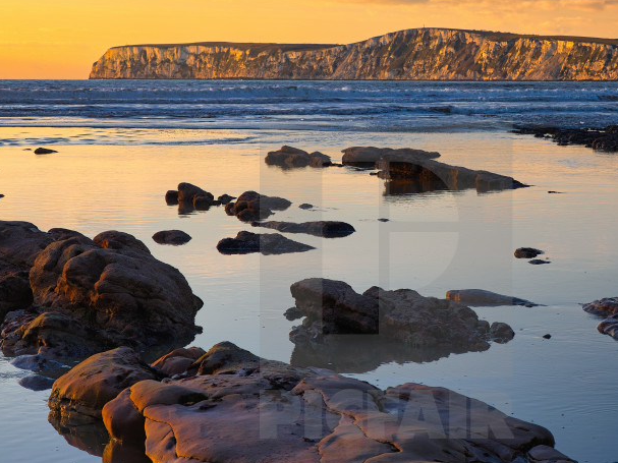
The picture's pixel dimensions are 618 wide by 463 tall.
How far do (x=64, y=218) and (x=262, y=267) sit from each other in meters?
4.90

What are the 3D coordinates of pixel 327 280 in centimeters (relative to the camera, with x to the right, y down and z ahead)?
(18, 48, 871)

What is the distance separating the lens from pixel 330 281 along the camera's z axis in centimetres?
875

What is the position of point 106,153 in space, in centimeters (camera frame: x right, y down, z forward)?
(-598, -233, 2707)

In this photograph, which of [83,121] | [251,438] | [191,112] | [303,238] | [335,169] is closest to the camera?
[251,438]

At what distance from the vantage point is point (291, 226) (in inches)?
555

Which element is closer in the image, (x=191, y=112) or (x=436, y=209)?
(x=436, y=209)

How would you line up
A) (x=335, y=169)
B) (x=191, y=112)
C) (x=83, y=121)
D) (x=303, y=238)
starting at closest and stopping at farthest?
(x=303, y=238) → (x=335, y=169) → (x=83, y=121) → (x=191, y=112)

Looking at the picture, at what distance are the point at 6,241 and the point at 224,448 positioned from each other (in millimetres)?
6229

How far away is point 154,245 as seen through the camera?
1286 centimetres

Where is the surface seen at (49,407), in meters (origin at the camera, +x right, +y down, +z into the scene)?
(-1.96, 1.34, 6.97)

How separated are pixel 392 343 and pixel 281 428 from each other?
2.72m

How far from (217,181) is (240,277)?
9586mm

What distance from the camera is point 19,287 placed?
9897mm

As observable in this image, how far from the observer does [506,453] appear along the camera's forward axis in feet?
18.1

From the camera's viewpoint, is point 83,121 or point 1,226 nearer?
point 1,226

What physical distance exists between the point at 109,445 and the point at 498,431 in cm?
269

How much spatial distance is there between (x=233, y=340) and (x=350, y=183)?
12027mm

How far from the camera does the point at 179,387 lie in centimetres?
667

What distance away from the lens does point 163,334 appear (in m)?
8.88

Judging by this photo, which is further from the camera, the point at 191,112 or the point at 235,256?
the point at 191,112

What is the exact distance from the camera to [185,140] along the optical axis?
32228mm

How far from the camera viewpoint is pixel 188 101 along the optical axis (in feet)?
215
